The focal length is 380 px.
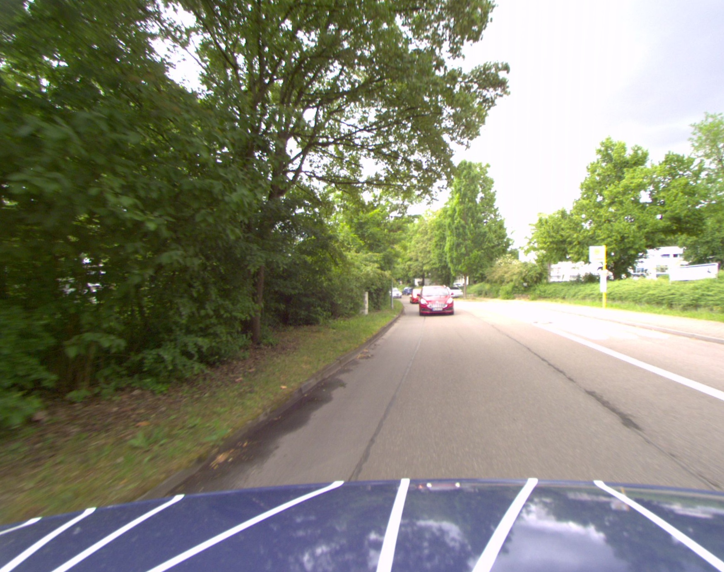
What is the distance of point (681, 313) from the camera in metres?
13.8

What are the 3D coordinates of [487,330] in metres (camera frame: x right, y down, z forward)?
(4.62, 1.61, 13.24)

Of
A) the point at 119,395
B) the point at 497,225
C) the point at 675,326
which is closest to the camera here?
the point at 119,395

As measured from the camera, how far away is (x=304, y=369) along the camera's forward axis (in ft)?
22.9

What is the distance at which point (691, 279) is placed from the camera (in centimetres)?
1454

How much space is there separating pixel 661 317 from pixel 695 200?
14.2 m

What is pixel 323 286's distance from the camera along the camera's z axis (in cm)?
1303

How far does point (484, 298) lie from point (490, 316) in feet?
66.0

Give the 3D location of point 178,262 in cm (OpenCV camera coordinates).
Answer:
(-196, -25, 439)

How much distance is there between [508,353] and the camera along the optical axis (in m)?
8.66

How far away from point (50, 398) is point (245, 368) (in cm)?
277

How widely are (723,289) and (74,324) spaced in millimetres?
18076

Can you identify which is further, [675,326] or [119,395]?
[675,326]

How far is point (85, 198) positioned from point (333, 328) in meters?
9.00

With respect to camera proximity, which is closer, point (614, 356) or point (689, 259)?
point (614, 356)

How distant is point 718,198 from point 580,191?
8285 mm

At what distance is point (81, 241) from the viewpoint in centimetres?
393

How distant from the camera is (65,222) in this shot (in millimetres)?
3318

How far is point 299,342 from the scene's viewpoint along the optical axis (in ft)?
32.1

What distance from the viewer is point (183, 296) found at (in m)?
5.40

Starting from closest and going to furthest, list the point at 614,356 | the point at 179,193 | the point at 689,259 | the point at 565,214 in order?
the point at 179,193 → the point at 614,356 → the point at 565,214 → the point at 689,259

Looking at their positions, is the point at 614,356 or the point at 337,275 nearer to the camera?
the point at 614,356

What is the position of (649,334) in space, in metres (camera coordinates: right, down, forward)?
(8.97, 1.50, 10.68)
